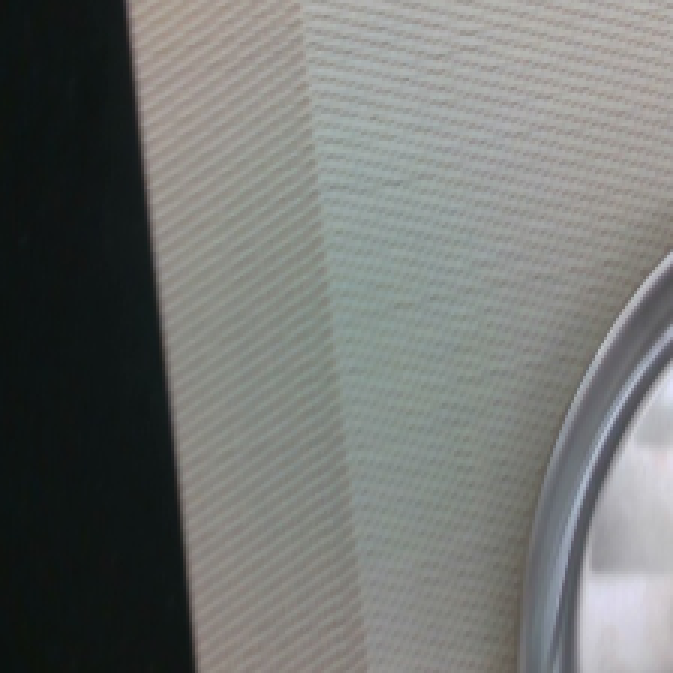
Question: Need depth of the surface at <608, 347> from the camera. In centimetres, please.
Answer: About 18.1 centimetres from the camera.

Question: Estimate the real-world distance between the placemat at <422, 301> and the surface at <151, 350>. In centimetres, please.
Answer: Just about 6.9 centimetres.

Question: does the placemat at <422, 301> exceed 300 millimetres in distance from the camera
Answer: no

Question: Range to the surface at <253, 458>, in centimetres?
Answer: I'd say 18.5 centimetres.

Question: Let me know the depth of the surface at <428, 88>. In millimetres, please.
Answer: 188 millimetres, roughly.

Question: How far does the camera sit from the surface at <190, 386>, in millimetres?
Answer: About 186 millimetres from the camera.

